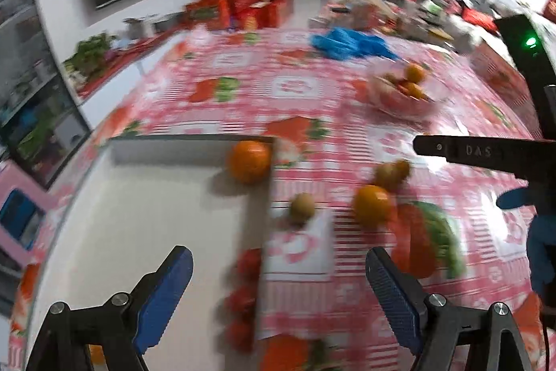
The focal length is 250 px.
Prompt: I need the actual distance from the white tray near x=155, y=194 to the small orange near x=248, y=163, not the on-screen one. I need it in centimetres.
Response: 10.7 cm

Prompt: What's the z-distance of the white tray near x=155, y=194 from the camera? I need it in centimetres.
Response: 23.4 cm

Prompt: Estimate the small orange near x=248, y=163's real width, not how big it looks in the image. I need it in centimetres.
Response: 3.8 cm

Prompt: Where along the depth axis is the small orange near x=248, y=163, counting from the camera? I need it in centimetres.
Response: 21.6 cm

